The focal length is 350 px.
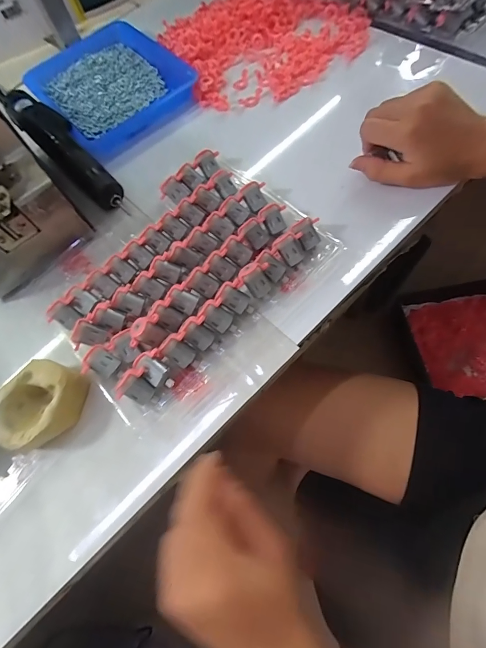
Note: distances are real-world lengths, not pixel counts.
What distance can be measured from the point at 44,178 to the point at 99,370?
180 millimetres

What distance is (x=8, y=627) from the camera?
0.797 ft

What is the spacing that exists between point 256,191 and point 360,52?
0.923 ft

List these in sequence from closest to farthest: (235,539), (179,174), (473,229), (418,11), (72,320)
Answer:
(235,539)
(72,320)
(179,174)
(418,11)
(473,229)

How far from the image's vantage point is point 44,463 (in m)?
0.29

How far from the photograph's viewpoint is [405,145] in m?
0.31

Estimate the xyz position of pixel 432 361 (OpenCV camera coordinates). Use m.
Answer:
(0.562, 0.113, 1.031)

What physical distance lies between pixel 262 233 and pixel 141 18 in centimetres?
57.9

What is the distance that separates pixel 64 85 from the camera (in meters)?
0.49

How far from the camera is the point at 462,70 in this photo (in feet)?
1.56

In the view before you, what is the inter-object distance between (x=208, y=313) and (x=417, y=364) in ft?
2.98

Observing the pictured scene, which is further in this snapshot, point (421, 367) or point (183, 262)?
point (421, 367)

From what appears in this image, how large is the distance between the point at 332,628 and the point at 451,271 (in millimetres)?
946

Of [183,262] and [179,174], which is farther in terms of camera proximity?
[179,174]

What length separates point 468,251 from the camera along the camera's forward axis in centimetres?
98.6

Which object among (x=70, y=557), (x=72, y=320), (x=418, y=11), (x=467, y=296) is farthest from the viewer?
(x=467, y=296)

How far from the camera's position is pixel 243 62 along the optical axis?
0.47m

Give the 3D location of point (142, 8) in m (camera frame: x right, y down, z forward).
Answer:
(-0.173, -0.545, 0.599)

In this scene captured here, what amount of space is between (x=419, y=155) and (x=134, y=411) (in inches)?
13.20

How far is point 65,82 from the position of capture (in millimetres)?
489

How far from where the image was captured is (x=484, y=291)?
109.6cm

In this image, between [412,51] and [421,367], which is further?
[421,367]

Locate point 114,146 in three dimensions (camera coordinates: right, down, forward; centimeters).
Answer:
(-15.9, -22.0, 43.1)
